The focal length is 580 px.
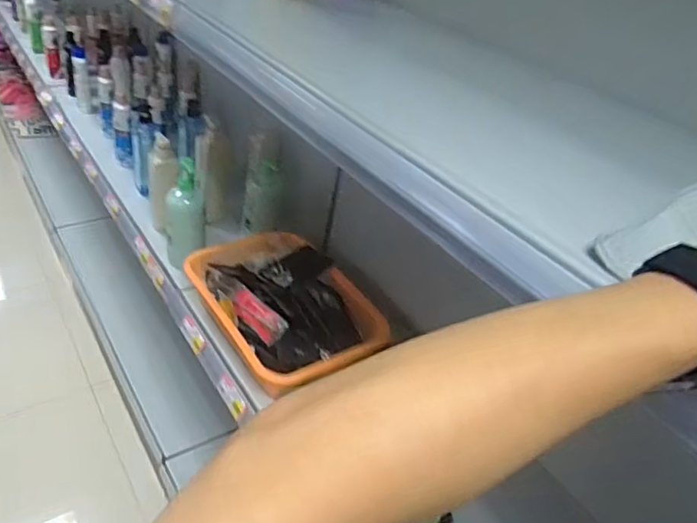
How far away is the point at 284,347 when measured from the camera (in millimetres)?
1062

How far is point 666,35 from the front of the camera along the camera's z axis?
0.653 metres

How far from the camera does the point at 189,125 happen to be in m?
1.480

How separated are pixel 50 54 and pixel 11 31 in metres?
0.560

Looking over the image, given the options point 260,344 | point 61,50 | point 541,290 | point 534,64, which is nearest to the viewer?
point 541,290

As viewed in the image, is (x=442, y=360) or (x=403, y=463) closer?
(x=403, y=463)

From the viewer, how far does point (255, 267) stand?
121.8 centimetres

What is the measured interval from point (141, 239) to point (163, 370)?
0.662 meters

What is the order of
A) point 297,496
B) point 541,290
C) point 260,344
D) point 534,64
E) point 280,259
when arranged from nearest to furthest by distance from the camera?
point 297,496 → point 541,290 → point 534,64 → point 260,344 → point 280,259

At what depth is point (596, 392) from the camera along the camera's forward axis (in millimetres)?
261

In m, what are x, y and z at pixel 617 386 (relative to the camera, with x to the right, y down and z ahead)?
(0.111, 0.052, 0.264)

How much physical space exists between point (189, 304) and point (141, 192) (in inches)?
17.70

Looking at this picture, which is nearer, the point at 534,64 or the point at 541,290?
the point at 541,290

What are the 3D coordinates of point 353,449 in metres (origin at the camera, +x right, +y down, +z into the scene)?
(0.000, 0.073, 0.228)

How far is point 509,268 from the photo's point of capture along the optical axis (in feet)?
1.547

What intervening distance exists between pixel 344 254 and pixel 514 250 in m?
0.925

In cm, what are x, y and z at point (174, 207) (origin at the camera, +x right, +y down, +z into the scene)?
(-38.3, -11.7, 121.1)

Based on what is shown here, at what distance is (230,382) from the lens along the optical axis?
1066 millimetres

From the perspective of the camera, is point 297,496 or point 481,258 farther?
point 481,258

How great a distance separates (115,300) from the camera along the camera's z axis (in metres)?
1.939

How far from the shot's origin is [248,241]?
4.139 feet

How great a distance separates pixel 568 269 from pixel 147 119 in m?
1.214

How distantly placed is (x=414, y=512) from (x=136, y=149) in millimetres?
1391
